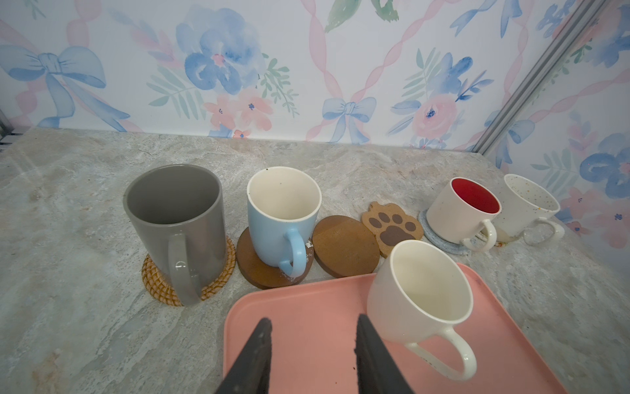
[request] How far sideways must you move the gripper to be aligned with the pink tray @ (313, 312)? I need it in cm. Answer in a sentence.
[reply] That's 0.7 centimeters to the right.
[request] To center the gripper on the brown wooden round coaster @ (344, 242), go left or right? Tell me briefly.
[reply] Right, no doubt.
[request] Teleop here — fingers closer to the paw-shaped coaster @ (394, 227) or the light-blue mug @ (283, 192)? Answer in a sentence.
[reply] It would be the light-blue mug.
[request] Still short of the pink tray @ (313, 312) after the jaws advance 20 centimeters straight ahead? (yes/no)
[reply] No.
[request] How far am I from the tan woven rattan coaster @ (156, 285), measured at the fingertips? I need it in cm. Tell me briefly.
[reply] Roughly 24.7 centimeters.
[request] Tell me the along-axis distance from the gripper's tips to the brown wooden round coaster @ (344, 242). I need it in cm. Tell me briefly.
[reply] 22.2 centimeters along the approach axis.
